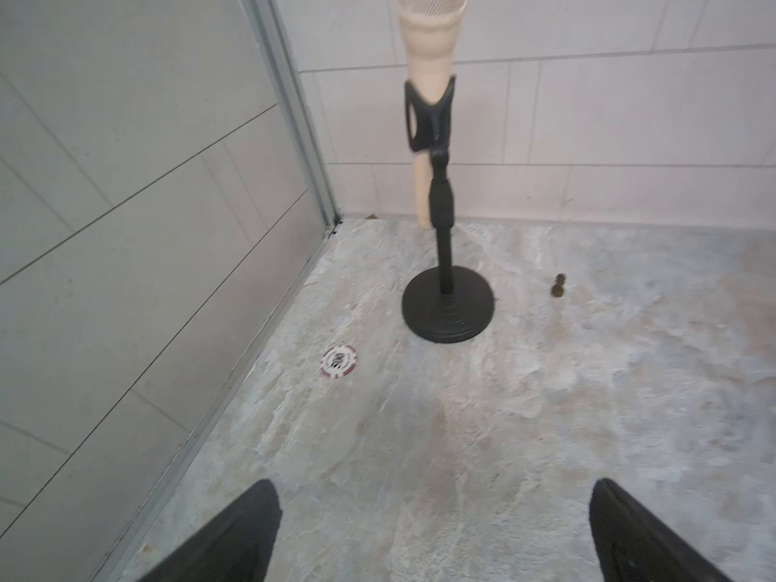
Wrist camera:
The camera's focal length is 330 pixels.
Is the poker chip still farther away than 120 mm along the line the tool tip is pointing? Yes.
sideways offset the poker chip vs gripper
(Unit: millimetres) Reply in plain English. 107 mm to the left, approximately.
